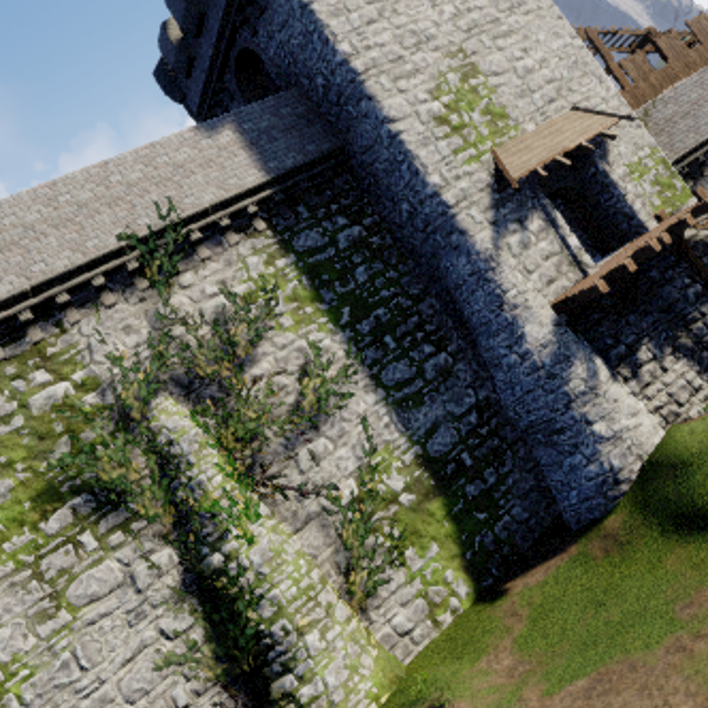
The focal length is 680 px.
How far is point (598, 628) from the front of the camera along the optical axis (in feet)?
53.7

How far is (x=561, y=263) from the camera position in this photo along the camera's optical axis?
2092cm

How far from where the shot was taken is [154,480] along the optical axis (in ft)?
58.6

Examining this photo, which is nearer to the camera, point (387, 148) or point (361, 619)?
point (361, 619)

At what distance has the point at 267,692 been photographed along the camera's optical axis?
689 inches

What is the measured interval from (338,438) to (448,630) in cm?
606

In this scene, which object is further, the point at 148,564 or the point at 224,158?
the point at 224,158

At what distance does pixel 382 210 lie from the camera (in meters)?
22.3

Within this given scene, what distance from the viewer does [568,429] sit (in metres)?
19.6

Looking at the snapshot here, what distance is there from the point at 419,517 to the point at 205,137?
42.8 ft

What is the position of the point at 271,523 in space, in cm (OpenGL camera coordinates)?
(-211, -429, -1822)

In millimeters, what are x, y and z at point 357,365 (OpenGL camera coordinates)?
(105, -273, -20923)

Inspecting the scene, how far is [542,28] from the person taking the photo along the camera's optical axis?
2344 cm

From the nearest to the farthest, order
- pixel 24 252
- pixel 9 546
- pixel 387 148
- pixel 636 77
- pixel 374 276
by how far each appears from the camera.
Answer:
pixel 9 546 < pixel 24 252 < pixel 387 148 < pixel 374 276 < pixel 636 77

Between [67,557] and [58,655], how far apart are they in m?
2.09

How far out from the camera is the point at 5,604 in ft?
53.7

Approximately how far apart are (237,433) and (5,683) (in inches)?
290

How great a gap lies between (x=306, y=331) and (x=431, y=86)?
8.73 meters

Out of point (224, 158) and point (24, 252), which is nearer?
point (24, 252)

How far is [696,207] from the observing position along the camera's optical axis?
21.1 meters

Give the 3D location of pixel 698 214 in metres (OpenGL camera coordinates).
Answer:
(10.96, 4.50, -21.18)

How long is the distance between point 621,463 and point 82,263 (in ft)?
51.4

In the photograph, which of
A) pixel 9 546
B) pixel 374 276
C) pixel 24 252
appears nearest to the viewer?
pixel 9 546
